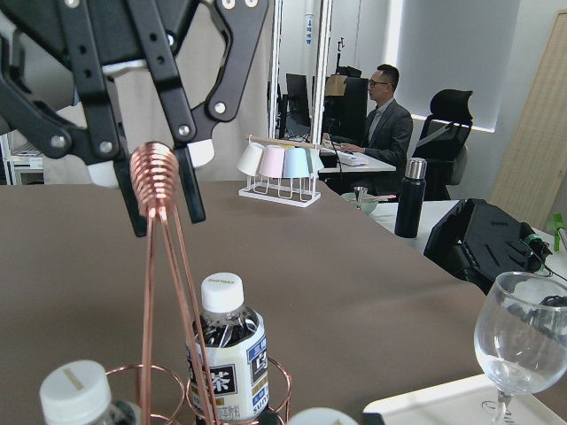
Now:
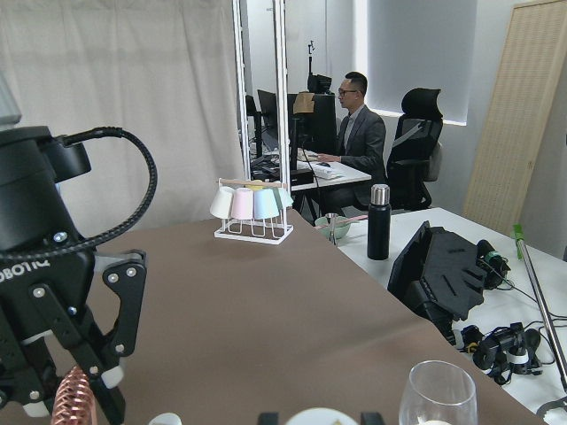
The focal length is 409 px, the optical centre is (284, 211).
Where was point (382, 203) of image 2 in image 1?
[417, 177]
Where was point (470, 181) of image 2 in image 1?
[495, 187]
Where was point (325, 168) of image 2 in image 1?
[349, 155]
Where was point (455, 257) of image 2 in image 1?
[498, 229]
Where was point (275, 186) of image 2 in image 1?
[308, 146]
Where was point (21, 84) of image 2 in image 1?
hidden
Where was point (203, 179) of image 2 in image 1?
[226, 149]
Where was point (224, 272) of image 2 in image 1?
[249, 224]
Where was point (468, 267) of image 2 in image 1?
[511, 242]
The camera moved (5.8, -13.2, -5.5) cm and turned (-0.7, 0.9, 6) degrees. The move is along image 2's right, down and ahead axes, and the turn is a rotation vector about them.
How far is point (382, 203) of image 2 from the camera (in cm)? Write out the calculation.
Match in image 1: (417, 177)
Lens distortion: small
With the camera's turn undone = (417, 177) rotated by (0.7, -0.9, -6) degrees = (406, 159)
Parallax in y = 159 - 203 = -44 px
Pixels from centre = 159 - 211 = -52 px
Depth = (focal length × move down - pixels from centre × move ahead) / parallax = (409 × (-13.2) - (-52) × (-5.5)) / (-44) = (-5398.8 - 286) / (-44) = -5684.8 / (-44) = 129.2 cm
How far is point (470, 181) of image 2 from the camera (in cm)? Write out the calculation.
Match in image 1: (495, 187)
Lens distortion: small
With the camera's turn undone = (495, 187) rotated by (0.7, -0.9, -6) degrees = (483, 161)
Parallax in y = 161 - 181 = -20 px
Pixels from centre = 161 - 211 = -50 px
Depth = (focal length × move down - pixels from centre × move ahead) / parallax = (409 × (-13.2) - (-50) × (-5.5)) / (-20) = (-5398.8 - 275) / (-20) = -5673.8 / (-20) = 283.7 cm
